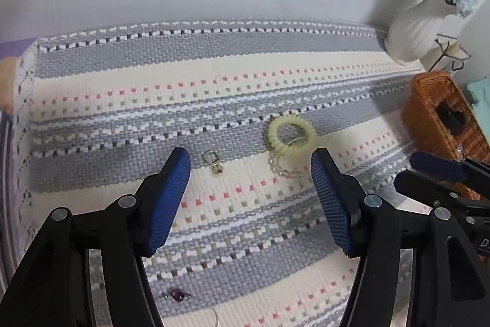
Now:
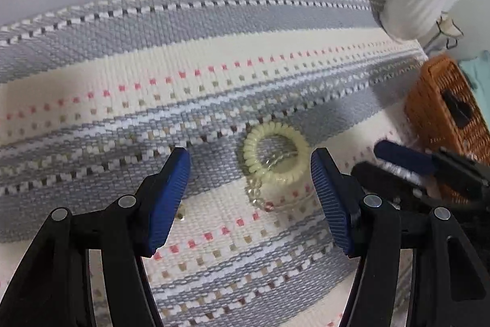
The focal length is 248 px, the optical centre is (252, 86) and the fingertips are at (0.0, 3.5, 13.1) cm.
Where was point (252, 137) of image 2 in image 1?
[274, 124]
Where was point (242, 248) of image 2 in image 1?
[263, 203]
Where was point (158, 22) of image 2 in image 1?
[207, 41]
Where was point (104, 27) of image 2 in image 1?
[167, 41]
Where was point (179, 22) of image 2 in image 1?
[222, 42]
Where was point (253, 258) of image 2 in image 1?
[271, 211]
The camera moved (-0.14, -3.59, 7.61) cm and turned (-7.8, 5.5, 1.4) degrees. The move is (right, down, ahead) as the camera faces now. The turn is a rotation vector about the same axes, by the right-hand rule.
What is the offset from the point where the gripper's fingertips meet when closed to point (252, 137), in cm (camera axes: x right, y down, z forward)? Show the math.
In image 1: (274, 124)
Lens distortion: small
With the camera's turn undone = (274, 124) rotated by (7.8, -5.5, -1.4) degrees = (250, 90)
Parallax in y = 90 - 137 = -47 px
Pixels from centre = 90 - 86 = 4 px
Depth = (focal length * move down - pixels from centre * move ahead) / parallax = (248 * (-3.59) - 4 * 7.61) / (-47) = (-890.32 - 30.44) / (-47) = -920.76 / (-47) = 19.6 cm
Right of the camera = (x - centre x) * depth / focal length = (252 - 252) * 19.6 / 248 = 0.0 cm
Down from the camera = (y - centre y) * depth / focal length = (137 - 86) * 19.6 / 248 = 4.0 cm
Offset = (right, down, depth) - fingertips = (0.0, 4.0, 19.6) - (0.0, 3.5, 13.1) = (0.0, 0.5, 6.5) cm
Between the fingers? no
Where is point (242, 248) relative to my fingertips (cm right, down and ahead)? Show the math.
In image 1: (263, 203)
Lens distortion: too large to triangulate
Estimated depth: about 14.7 cm
Right of the camera: about -0.7 cm
Down from the camera: about 11.4 cm
Offset = (right, down, depth) - fingertips = (-0.7, 11.4, 14.7) - (0.0, 3.5, 13.1) = (-0.7, 7.9, 1.6) cm
Between the fingers? no
